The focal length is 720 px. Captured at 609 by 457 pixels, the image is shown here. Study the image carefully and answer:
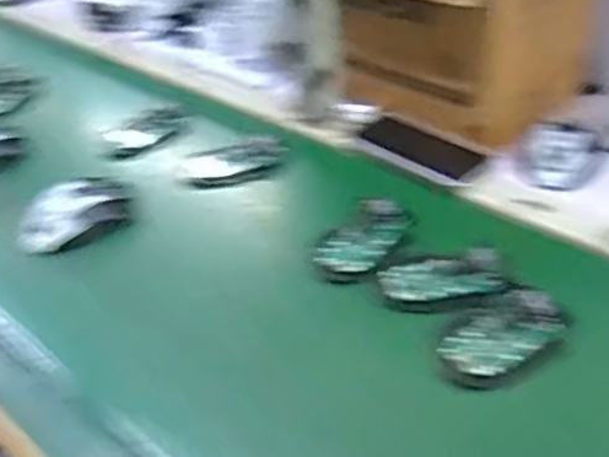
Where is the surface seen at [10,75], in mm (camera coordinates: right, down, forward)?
(-428, -223, 1051)

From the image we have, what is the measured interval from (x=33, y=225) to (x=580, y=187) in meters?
0.552

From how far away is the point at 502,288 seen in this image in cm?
61.6

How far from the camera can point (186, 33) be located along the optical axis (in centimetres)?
112.1

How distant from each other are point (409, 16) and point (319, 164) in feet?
0.606

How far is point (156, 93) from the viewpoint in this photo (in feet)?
3.195

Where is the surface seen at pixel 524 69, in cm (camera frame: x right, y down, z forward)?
(23.8, -17.2, 77.1)

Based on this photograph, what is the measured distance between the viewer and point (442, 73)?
783mm

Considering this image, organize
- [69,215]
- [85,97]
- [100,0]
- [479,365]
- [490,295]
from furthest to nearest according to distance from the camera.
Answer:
1. [100,0]
2. [85,97]
3. [69,215]
4. [490,295]
5. [479,365]

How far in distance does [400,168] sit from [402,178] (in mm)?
13

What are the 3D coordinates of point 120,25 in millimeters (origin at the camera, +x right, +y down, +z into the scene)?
(-295, -327, 1155)

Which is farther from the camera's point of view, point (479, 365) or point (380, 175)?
point (380, 175)

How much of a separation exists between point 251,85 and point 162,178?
0.788ft

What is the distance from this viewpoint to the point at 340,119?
0.864 m

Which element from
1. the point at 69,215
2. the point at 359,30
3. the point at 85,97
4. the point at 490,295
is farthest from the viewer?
the point at 85,97

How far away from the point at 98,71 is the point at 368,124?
1.403 feet

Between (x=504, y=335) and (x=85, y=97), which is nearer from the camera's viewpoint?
(x=504, y=335)

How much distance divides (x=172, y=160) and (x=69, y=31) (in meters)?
0.469

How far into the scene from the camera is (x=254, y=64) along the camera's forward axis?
104.7 cm

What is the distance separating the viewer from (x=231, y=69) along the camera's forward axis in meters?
1.041

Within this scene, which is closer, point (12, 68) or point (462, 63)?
point (462, 63)

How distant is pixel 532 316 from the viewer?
585mm

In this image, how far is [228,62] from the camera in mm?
1060
